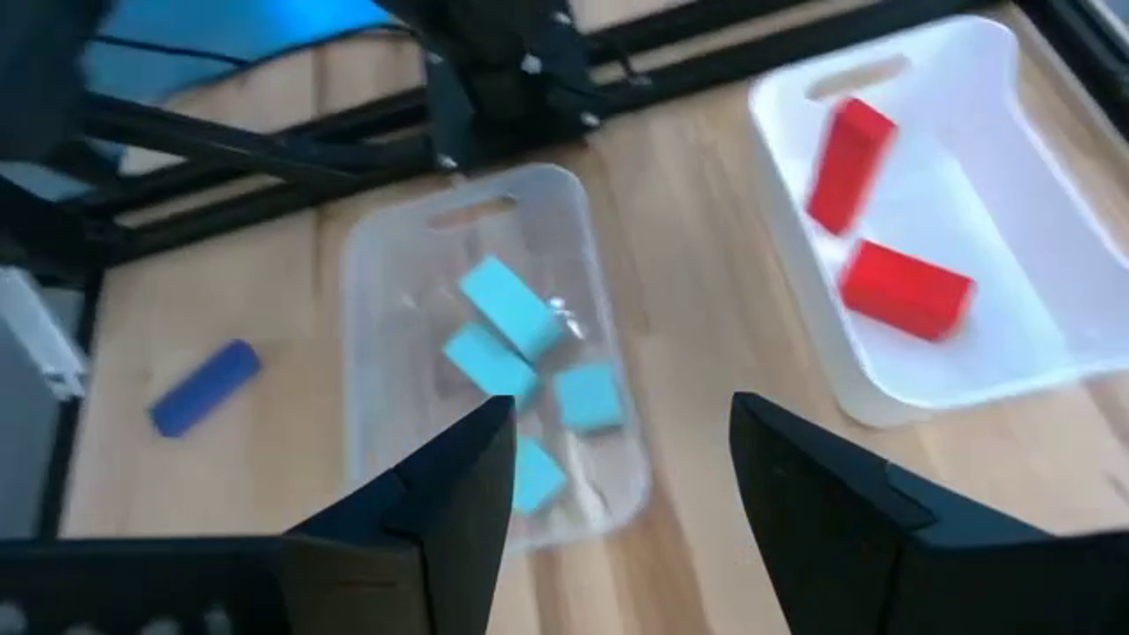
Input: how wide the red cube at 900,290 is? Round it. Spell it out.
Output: four centimetres
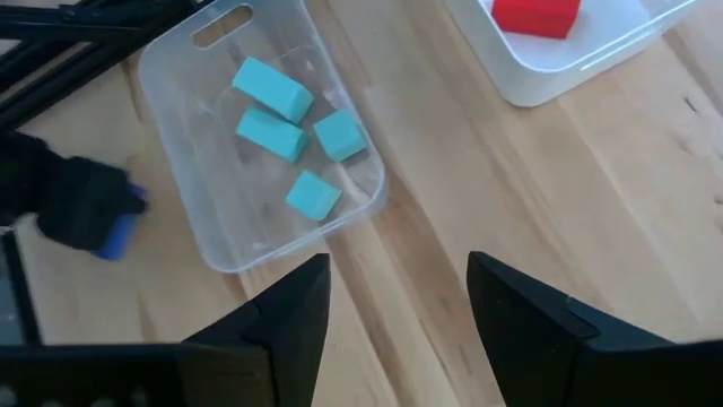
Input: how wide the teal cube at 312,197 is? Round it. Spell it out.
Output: four centimetres
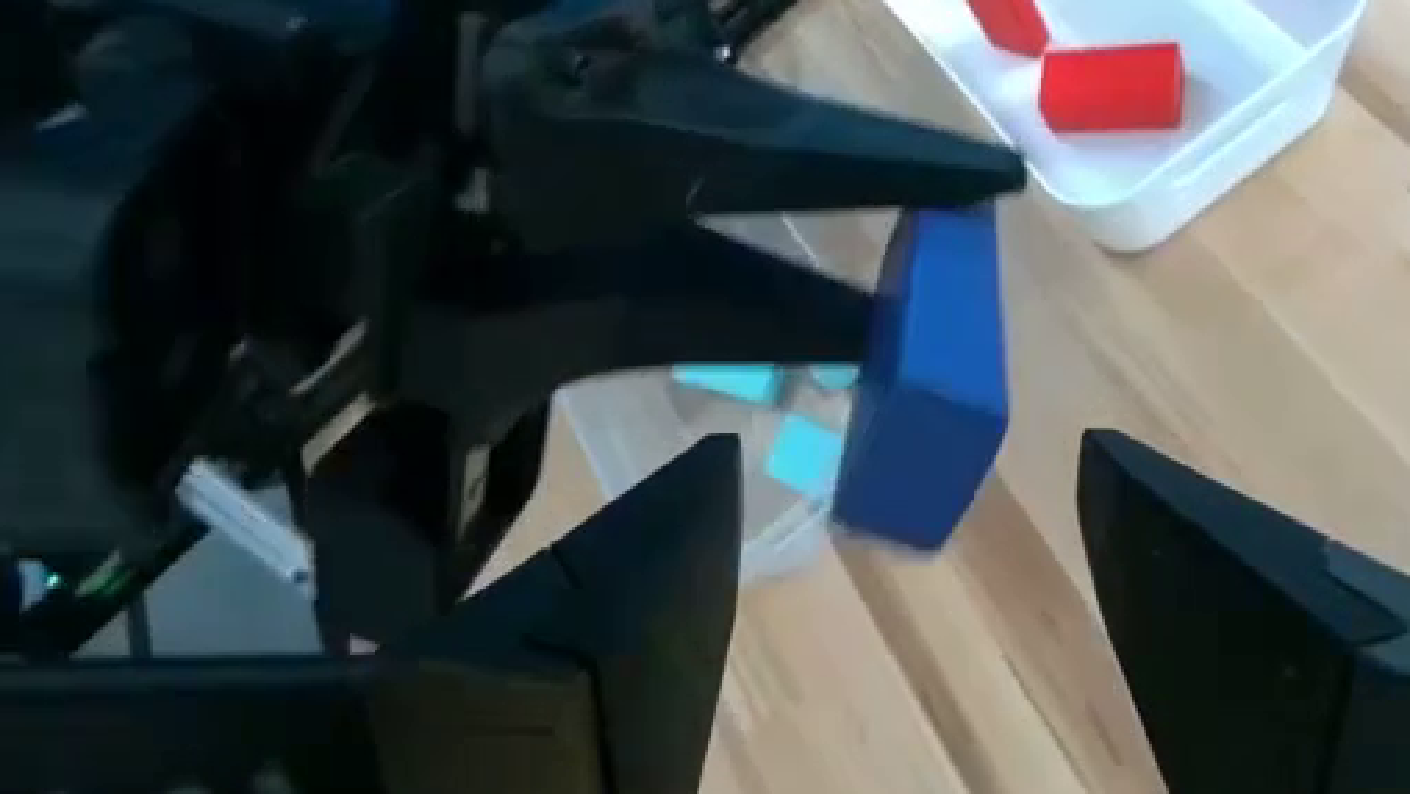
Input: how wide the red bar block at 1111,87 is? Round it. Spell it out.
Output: four centimetres
